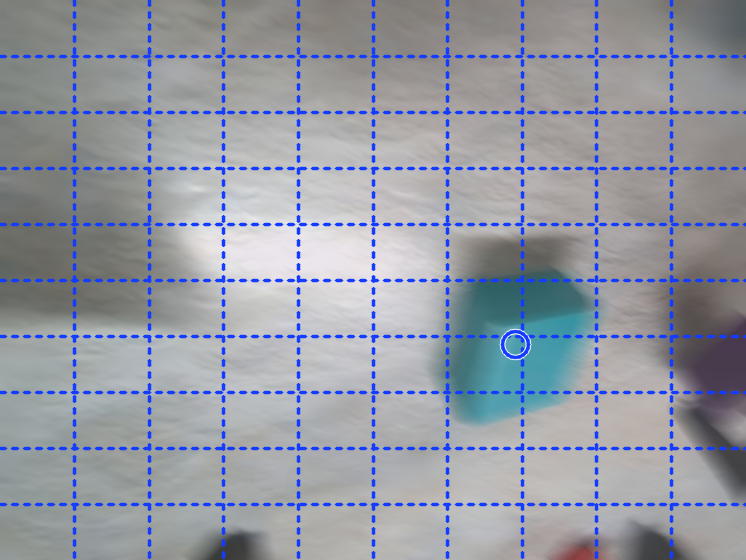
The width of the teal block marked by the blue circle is 3.2 cm.
